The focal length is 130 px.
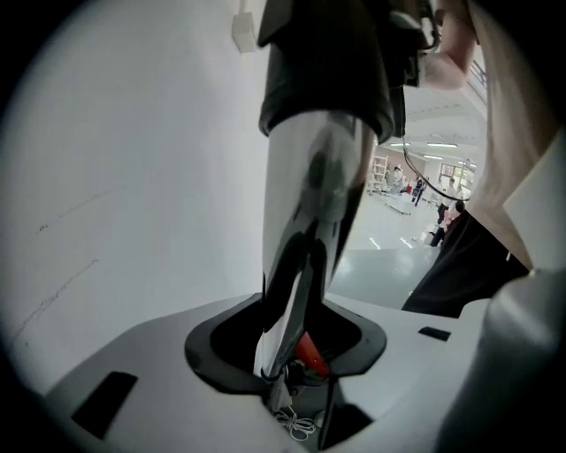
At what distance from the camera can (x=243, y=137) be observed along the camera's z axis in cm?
32.3

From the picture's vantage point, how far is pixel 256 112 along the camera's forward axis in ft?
1.343

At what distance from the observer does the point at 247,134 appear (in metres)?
0.347

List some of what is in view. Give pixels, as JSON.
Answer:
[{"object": "chrome wand", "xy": [311, 222]}]

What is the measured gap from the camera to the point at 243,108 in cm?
29.5

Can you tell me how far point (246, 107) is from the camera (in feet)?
1.023

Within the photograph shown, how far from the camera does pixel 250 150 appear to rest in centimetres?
38.9
